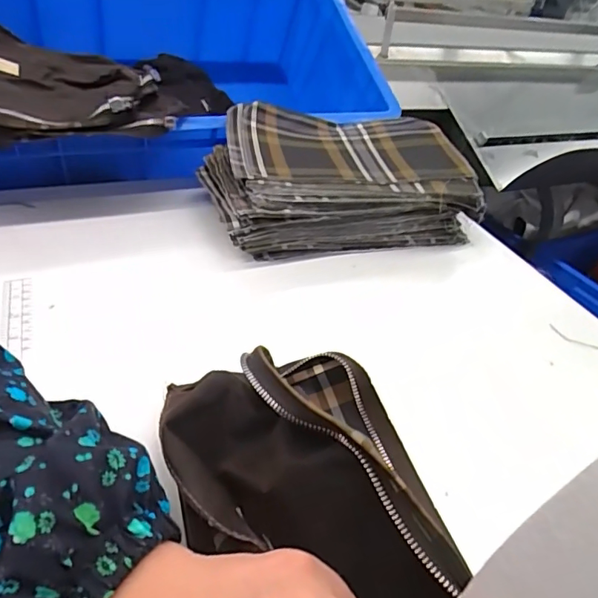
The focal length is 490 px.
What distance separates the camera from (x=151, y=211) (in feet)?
1.76

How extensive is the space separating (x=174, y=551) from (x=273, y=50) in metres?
0.88

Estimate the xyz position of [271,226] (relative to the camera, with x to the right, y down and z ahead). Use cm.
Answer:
(-2.6, -7.1, 47.4)

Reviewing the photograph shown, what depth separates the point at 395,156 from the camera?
0.57m

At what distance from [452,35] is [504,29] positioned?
0.606 ft

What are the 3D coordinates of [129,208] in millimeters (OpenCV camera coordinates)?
(-186, -99, 534)

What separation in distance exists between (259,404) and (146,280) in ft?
0.70

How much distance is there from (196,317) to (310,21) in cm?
60.3

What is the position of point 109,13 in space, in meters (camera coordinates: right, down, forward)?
(-0.298, -0.448, 0.764)

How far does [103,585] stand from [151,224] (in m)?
0.39

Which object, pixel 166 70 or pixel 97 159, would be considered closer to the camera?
pixel 97 159

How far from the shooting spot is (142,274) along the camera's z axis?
0.46 meters

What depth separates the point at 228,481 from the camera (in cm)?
28.3

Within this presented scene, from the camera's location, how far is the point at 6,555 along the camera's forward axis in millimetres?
176

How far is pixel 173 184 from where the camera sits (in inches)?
23.30

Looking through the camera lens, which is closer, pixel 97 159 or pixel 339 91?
pixel 97 159

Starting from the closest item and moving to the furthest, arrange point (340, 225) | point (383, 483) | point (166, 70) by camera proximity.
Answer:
1. point (383, 483)
2. point (340, 225)
3. point (166, 70)

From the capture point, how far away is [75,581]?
0.18 meters

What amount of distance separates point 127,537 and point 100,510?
16 millimetres

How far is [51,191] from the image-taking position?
54.4 cm

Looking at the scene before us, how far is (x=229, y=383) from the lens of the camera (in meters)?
0.32

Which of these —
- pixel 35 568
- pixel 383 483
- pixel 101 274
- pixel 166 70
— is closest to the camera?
pixel 35 568

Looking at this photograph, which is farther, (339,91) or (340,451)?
(339,91)
